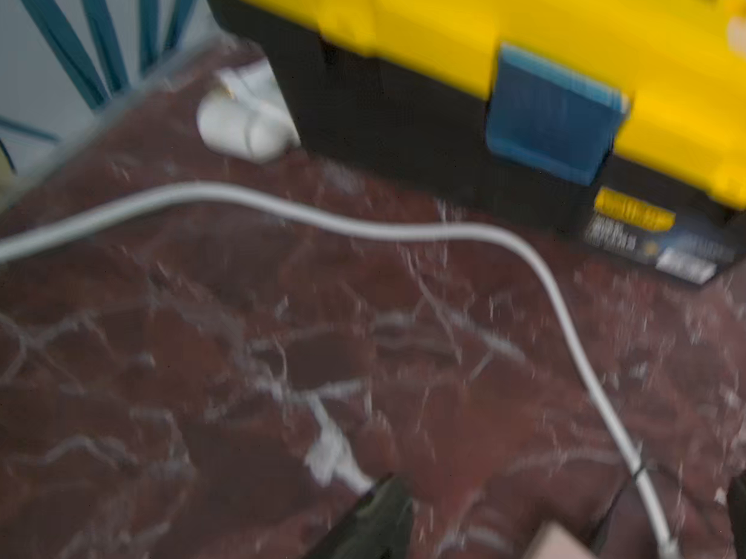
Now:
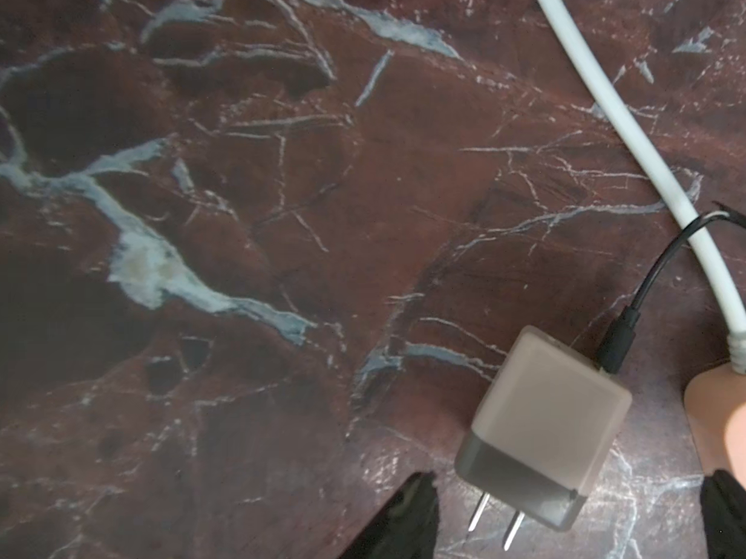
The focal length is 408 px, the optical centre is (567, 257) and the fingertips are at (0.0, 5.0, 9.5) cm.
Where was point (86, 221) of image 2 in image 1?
[304, 422]
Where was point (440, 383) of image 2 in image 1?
out of view
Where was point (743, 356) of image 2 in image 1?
[666, 557]
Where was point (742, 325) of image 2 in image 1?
[665, 535]
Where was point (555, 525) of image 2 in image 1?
out of view
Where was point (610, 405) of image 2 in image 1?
out of view
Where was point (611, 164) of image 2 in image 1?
[596, 429]
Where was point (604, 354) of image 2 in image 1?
[592, 545]
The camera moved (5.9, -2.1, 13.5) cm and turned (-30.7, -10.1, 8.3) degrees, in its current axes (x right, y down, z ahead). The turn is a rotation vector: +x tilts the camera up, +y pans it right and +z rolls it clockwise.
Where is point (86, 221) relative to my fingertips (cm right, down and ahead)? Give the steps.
Same point in image 1: (304, 422)
Lens distortion: small
Corrected for the turn = (304, 422) rotated by (30.7, 10.1, -8.3) degrees = (419, 217)
Disparity in x = 419 - 86 = 333 px
Pixels from centre = 419 - 567 = -148 px
Depth = (focal length × move right - pixels from centre × move ahead) / disparity = (408 × 5.9 - (-148) × 13.5) / 333 = (2407.2 - (-1998)) / 333 = 4405.2 / 333 = 13.2 cm
Right of the camera = (x - centre x) × depth / focal length = (86 - 567) × 13.2 / 408 = -15.6 cm
Down from the camera = (y - centre y) × depth / focal length = (221 - 257) × 13.2 / 408 = -1.2 cm
From the fingertips = (right, down, depth) - fingertips = (-15.6, -1.2, 13.2) - (0.0, 5.0, 9.5) = (-15.6, -6.2, 3.7) cm
Is that point where the fingertips would close? no
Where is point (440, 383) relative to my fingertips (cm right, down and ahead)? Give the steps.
Same point in image 1: out of view, so can't triangulate
Depth ≈ 14.4 cm
Right of the camera ≈ -4.5 cm
Down from the camera ≈ 4.2 cm
From the fingertips = (right, down, depth) - fingertips = (-4.5, 4.2, 14.4) - (0.0, 5.0, 9.5) = (-4.5, -0.8, 4.9) cm
Is that point where the fingertips would close? no
